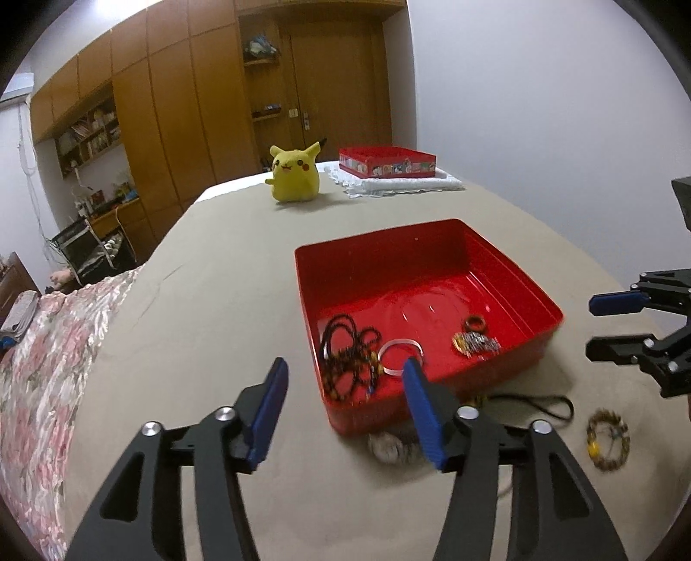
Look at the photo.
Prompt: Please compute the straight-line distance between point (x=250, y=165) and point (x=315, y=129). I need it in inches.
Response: 34.8 inches

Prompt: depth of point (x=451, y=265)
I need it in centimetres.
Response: 38.3 centimetres

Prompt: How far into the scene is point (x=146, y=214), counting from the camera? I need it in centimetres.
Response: 175.0 centimetres

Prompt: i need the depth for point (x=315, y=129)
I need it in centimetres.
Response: 224.4 centimetres

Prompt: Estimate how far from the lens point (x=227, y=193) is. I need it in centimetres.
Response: 84.9 centimetres

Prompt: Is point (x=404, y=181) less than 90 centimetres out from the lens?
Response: Yep

